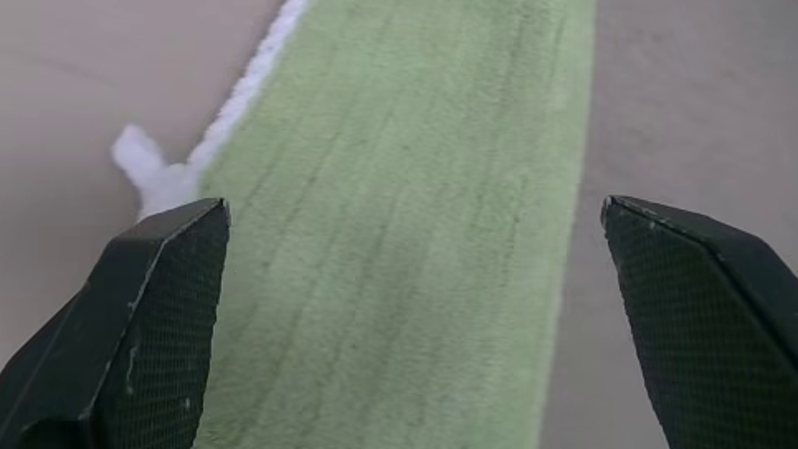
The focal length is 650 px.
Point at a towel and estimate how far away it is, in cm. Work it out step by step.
Pixel: (394, 147)
Endpoints: (114, 150), (577, 186)
Size in pixels = sqrt((577 - 114)^2 + (186 - 150)^2) = 464 px
Real size ≈ 14.0 cm
Distance from the camera = focal length * real size / size in pixels = 650 * 14.0 / 464 = 19.6 cm
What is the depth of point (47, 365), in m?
0.062
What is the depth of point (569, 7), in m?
0.255
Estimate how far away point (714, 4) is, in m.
0.274
